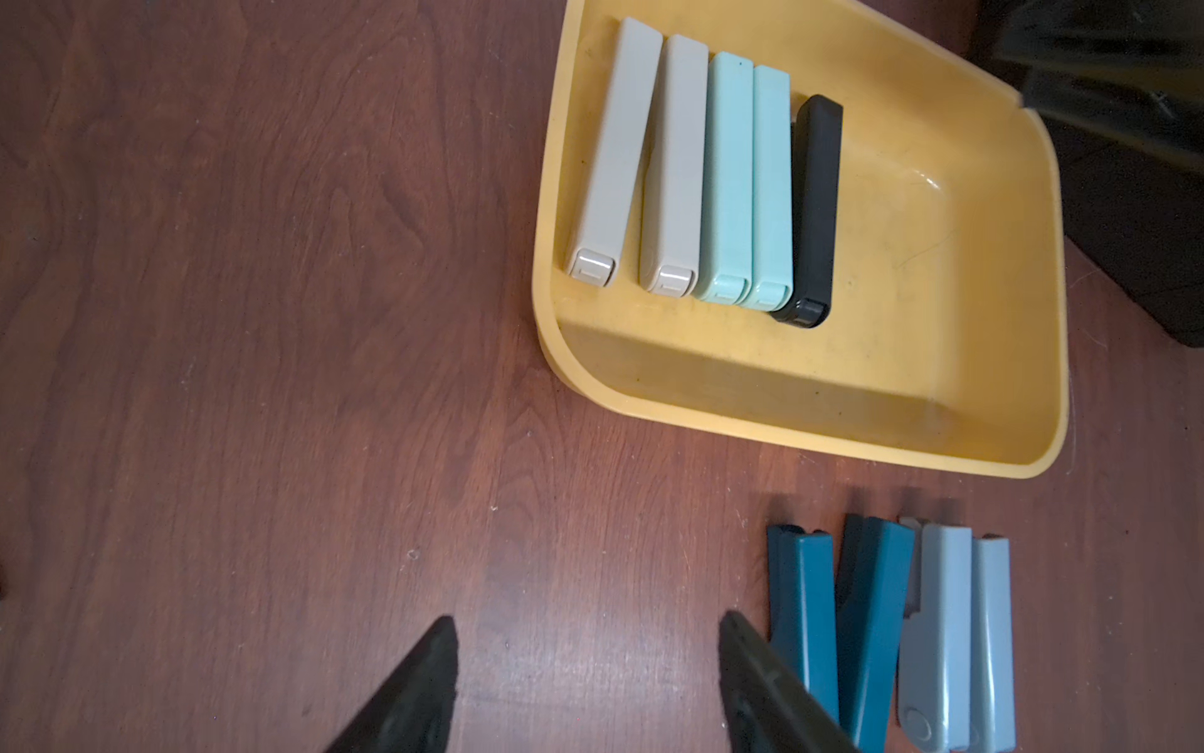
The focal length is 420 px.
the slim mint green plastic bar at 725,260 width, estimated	3.0 cm.
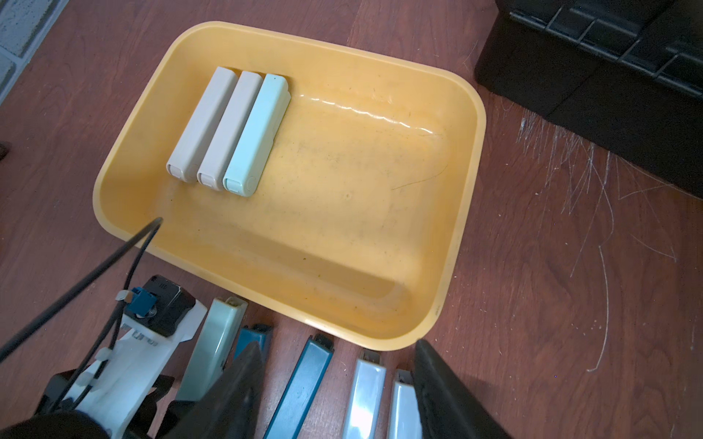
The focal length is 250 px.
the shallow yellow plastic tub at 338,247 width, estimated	25.4 cm.
